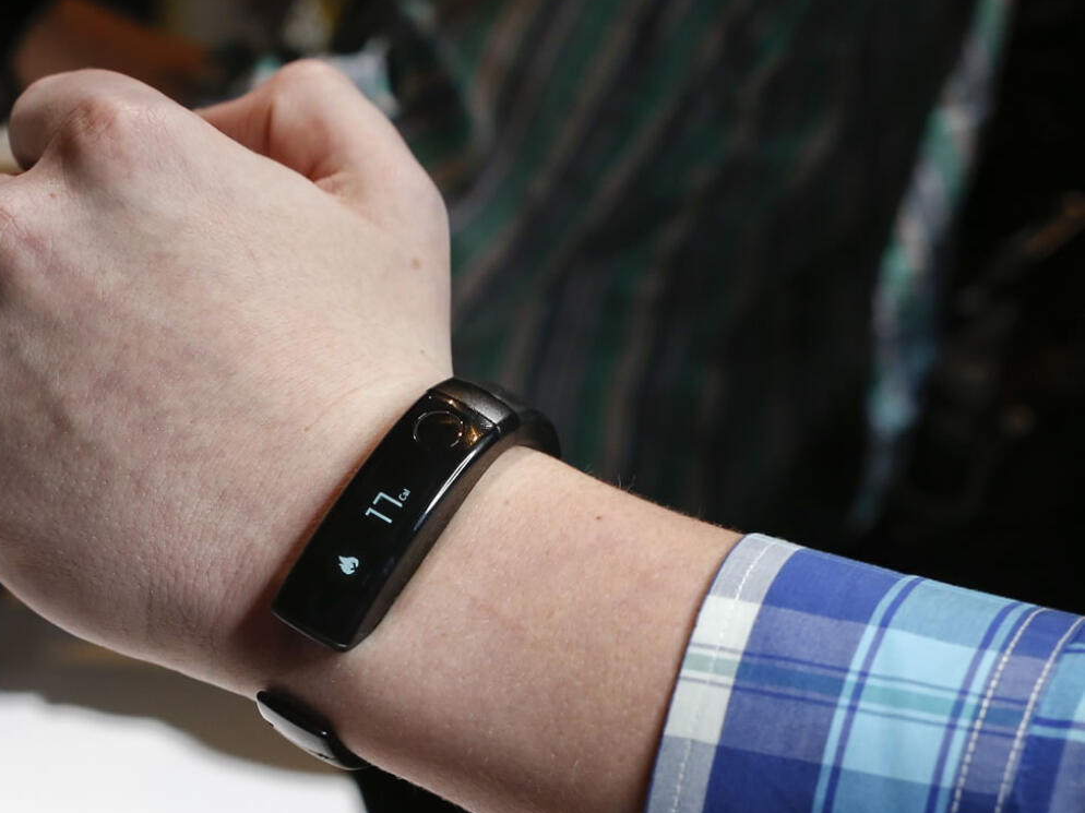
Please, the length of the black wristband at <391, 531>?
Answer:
0.07 m
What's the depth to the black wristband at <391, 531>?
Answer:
0.32 m
